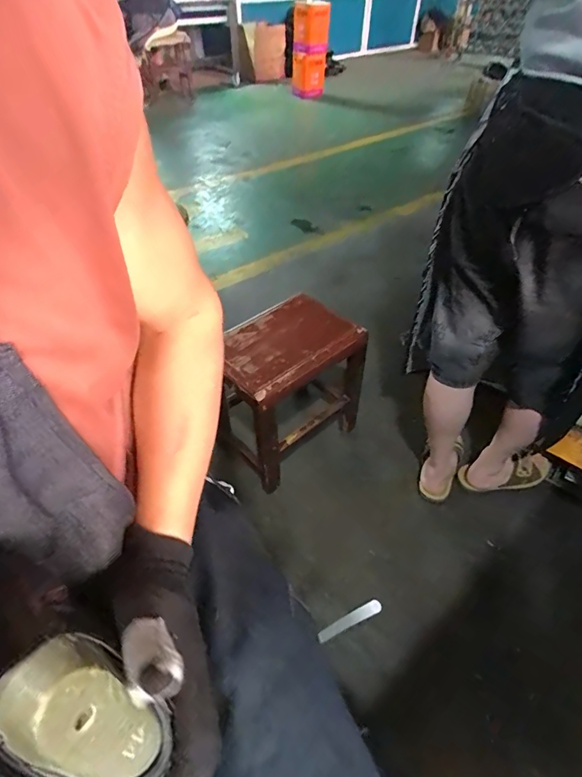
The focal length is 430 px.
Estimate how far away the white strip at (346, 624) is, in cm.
43.4
